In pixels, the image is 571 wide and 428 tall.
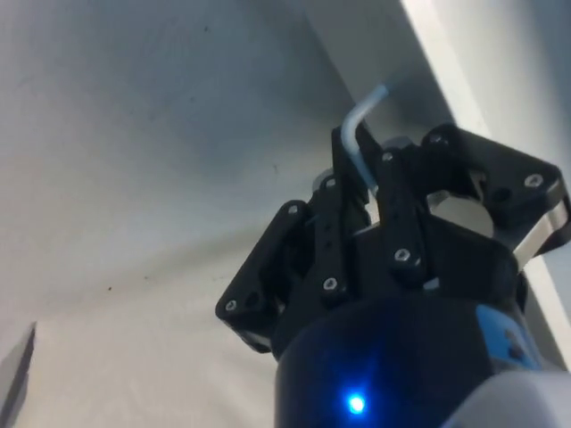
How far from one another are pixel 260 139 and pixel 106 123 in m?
0.140

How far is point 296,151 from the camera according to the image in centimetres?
54.0

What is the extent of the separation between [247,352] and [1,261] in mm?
263

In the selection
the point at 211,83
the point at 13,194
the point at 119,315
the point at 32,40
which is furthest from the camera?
the point at 119,315

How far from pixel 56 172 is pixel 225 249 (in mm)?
171

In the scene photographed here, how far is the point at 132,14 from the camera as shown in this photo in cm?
43.9

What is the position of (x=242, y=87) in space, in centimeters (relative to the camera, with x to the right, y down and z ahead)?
(-4.1, -12.4, 49.6)

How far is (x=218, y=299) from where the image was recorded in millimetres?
557

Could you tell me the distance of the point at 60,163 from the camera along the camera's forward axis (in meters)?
0.453

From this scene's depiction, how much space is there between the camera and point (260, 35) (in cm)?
48.7

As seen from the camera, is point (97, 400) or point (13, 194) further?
point (97, 400)

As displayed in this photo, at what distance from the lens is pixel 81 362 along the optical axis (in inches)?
20.39

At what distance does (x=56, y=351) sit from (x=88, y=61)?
0.263 m

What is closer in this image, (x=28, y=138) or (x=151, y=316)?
(x=28, y=138)

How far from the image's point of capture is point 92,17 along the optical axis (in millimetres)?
427

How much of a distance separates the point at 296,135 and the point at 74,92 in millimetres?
204

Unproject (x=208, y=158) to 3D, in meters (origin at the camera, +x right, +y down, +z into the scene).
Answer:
(-0.073, -0.061, 0.504)

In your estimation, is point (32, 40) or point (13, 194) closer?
point (32, 40)

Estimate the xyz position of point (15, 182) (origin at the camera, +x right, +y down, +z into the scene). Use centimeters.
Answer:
(-22.0, -3.3, 44.3)

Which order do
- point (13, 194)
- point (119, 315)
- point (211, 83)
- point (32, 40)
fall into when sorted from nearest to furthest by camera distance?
point (32, 40) < point (13, 194) < point (211, 83) < point (119, 315)

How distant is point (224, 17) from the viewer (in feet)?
1.538

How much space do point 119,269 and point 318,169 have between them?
21.7cm

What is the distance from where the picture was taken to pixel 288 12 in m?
0.490
